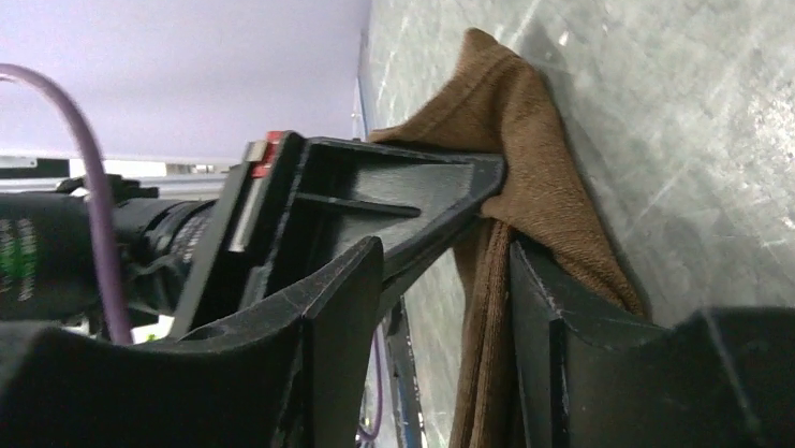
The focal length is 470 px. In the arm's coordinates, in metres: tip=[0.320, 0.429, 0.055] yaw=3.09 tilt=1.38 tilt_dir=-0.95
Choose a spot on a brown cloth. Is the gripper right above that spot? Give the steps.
Brown cloth: at (490, 114)
Going straight down, the gripper lands at: (555, 242)
Gap right in the picture ≈ -0.009 m
Gap up in the picture ≈ 0.045 m
Picture right, in the arm's axes = (cos(yaw), sin(yaw)) = (cos(3.09), sin(3.09)) = (-0.999, 0.052)
Picture up, in the arm's axes = (-sin(yaw), cos(yaw)) = (-0.052, -0.999)
Move = gap right × picture right + gap up × picture up = -0.009 × (-0.999, 0.052) + 0.045 × (-0.052, -0.999) = (0.007, -0.045) m
Target = tip + move = (0.320, 0.429) + (0.007, -0.045) = (0.327, 0.384) m
Distance to move = √(0.007² + (-0.045)²) = 0.046 m
Lined up (within 0.02 m)? 0.046 ≥ 0.02, so no
